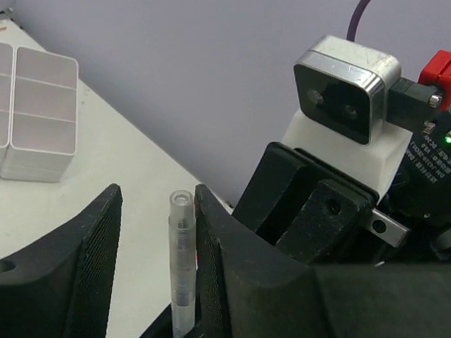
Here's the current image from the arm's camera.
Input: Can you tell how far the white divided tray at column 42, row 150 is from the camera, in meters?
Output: 0.541 m.
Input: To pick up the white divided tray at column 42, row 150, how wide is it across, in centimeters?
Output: 9.2 cm.
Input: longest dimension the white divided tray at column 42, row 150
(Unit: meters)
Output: 0.194 m.
